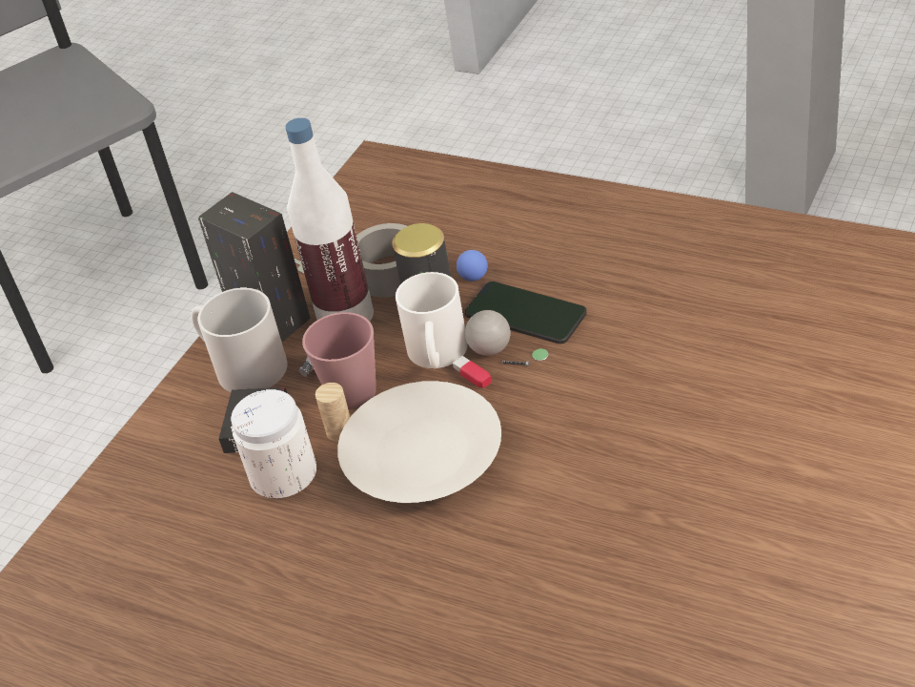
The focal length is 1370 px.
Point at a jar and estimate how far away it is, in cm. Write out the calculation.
Location: (273, 444)
Edge pixels: (255, 392), (291, 494)
Apparent span = sqrt((291 - 255)^2 + (494 - 392)^2) = 108 px
Physical span: about 12.6 cm
Distance = focal length * physical span / apparent span = 1370 * 12.6 / 108 = 159.8 cm
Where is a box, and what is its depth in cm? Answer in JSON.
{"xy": [255, 257], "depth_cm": 169.5}
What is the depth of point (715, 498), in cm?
150.6
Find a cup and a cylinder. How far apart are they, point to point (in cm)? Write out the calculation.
Cup: at (339, 344), depth: about 169.9 cm
Cylinder: at (333, 408), depth: about 161.1 cm
Difference across the image: about 7.5 cm
Depth difference = 169.9 - 161.1 = 8.8 cm
Distance = sqrt(difference across the image^2 + depth difference^2) = sqrt(7.5^2 + 8.8^2) = 11.6 cm
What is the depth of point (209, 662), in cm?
143.4
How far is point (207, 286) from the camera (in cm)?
304.3
